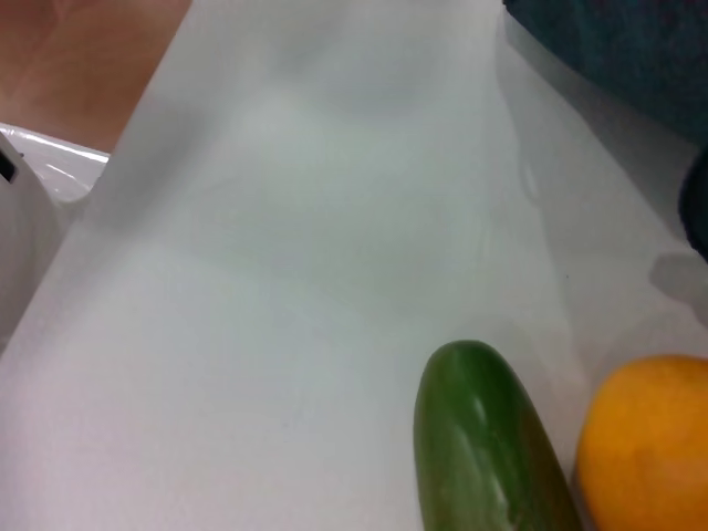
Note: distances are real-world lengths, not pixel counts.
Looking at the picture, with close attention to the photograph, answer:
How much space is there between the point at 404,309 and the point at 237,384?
0.068 meters

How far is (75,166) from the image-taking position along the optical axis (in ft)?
2.822

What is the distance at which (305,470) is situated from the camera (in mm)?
233

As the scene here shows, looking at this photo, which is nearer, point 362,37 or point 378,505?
point 378,505

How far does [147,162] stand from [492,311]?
14.7cm

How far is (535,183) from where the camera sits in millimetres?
275

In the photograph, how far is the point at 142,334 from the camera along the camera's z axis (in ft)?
0.799

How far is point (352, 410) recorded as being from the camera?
24.0cm

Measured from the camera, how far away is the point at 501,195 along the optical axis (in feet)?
0.895

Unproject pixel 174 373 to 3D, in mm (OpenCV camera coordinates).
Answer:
(-67, 38, 240)

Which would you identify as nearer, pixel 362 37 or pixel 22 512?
pixel 22 512

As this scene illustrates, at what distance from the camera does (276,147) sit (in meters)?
0.272

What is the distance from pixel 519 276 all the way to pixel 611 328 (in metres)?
0.039

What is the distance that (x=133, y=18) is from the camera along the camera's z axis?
51.80 inches

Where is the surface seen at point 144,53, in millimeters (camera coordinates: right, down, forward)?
(-415, -409, 1292)

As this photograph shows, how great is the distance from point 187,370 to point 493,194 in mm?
138

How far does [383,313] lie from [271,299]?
4.2 centimetres

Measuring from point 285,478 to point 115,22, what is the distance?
1.290 metres

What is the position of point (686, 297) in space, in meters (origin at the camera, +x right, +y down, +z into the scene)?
(0.126, 0.011, 0.262)

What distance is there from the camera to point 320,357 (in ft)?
0.806
